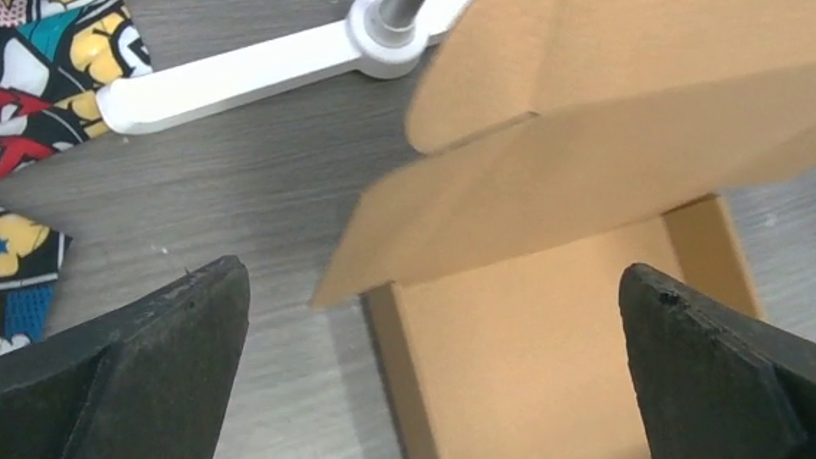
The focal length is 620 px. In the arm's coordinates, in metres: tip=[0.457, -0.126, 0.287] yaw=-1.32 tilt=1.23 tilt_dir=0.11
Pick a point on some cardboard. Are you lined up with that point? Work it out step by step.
Cardboard: pixel (677, 53)
Going straight down, the gripper lands at: (282, 353)
Error right in the image ≈ 0.085 m
Error up in the image ≈ 0.078 m
Image right, in the arm's axes = (cos(yaw), sin(yaw)) = (cos(-1.32), sin(-1.32)) = (0.248, -0.969)
Image up, in the arm's axes = (-sin(yaw), cos(yaw)) = (0.969, 0.248)
Move = error right × image right + error up × image up = 0.085 × (0.248, -0.969) + 0.078 × (0.969, 0.248) = (0.097, -0.063) m
New position = tip + move = (0.457, -0.126) + (0.097, -0.063) = (0.554, -0.189) m
Distance to move = √(0.097² + (-0.063)²) = 0.116 m
Lined up (within 0.02 m)? 0.116 ≥ 0.02, so no
